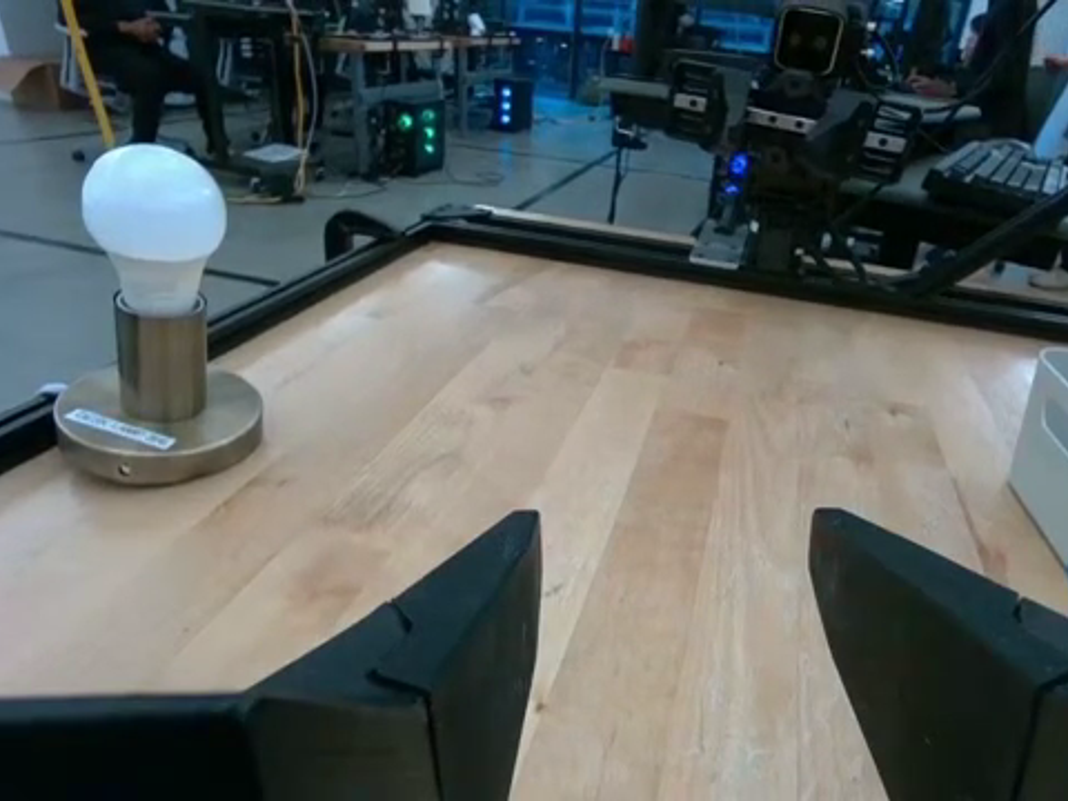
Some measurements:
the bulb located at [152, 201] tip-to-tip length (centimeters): 7.9
